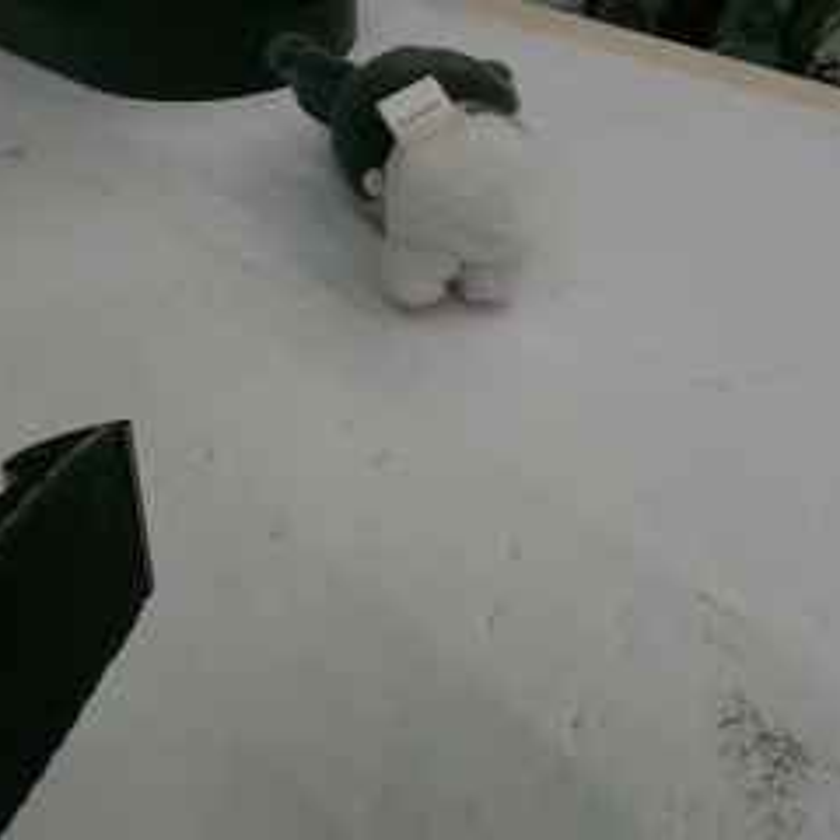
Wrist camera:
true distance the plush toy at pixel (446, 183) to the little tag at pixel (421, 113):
2.0 cm
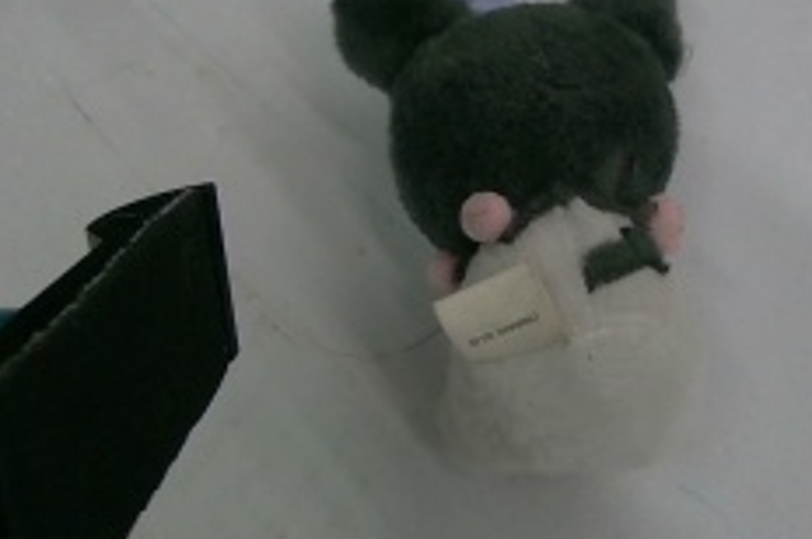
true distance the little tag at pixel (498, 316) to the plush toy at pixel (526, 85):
4.9 cm
